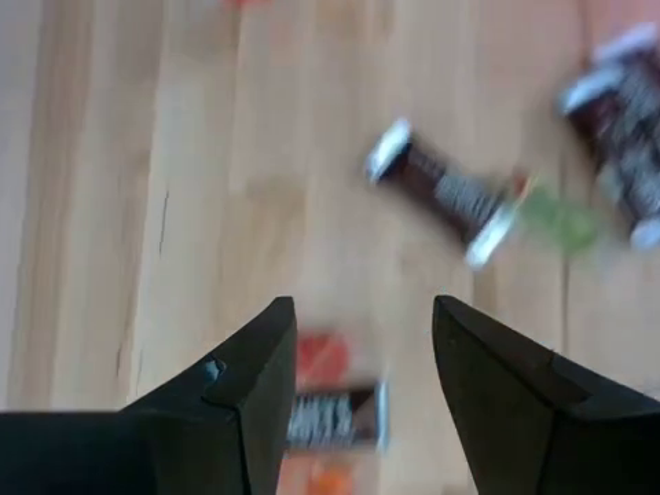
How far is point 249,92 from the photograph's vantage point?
24.9 cm

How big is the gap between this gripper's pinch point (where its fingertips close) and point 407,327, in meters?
0.12

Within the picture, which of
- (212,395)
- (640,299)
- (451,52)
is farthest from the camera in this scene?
(451,52)

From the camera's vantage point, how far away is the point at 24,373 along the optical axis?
24.6cm

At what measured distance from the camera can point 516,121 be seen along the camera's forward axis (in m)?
0.23

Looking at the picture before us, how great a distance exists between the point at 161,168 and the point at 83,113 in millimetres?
60

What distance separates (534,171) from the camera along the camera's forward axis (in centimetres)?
22.7

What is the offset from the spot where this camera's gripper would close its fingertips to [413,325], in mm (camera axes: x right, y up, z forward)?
(30, -21, 116)

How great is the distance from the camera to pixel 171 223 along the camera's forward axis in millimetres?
246

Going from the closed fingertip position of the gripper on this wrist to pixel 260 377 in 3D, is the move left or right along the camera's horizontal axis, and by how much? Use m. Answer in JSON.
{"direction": "left", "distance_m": 0.022}

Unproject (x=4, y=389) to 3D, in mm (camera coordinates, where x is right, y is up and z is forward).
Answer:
(-179, -79, 247)

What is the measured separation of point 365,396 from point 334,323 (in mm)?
38

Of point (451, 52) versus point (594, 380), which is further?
point (451, 52)

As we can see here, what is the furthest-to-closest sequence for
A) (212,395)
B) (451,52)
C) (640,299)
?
(451,52) → (640,299) → (212,395)

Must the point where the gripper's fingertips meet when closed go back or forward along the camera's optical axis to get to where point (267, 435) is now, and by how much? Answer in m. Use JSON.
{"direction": "back", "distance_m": 0.034}

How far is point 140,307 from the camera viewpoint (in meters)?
0.24

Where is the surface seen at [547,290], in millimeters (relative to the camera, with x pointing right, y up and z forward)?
(108, -21, 220)

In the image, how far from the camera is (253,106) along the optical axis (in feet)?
0.81

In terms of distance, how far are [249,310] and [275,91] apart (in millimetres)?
120

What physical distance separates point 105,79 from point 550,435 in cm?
28.5

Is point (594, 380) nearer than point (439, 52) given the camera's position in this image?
Yes

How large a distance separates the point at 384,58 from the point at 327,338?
153 millimetres

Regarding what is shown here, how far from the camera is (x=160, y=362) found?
0.24 metres

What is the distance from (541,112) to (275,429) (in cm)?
21.7

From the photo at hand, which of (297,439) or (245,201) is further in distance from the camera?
(245,201)

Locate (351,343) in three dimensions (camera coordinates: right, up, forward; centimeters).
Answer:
(1.1, -4.8, 22.8)

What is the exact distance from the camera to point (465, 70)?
0.24 m
